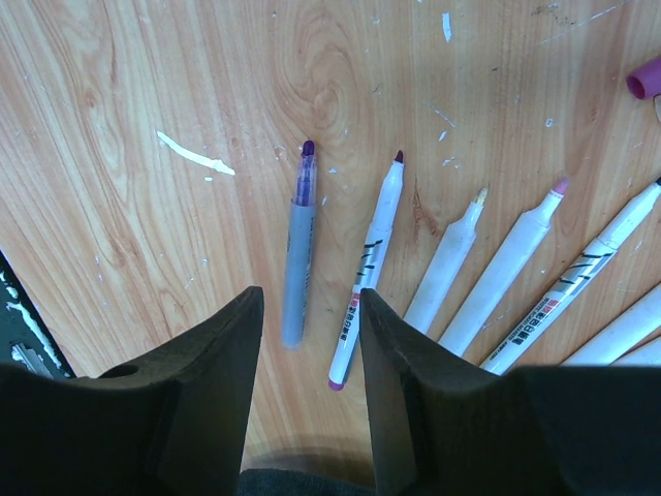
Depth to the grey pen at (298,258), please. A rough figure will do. Roughly 18 cm.
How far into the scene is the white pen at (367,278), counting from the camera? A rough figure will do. Roughly 18 cm.
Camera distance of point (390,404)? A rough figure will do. Roughly 8 cm.
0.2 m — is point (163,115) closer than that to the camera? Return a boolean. True
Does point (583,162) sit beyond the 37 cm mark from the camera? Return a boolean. False
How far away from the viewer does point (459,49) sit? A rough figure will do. Roughly 14 cm.
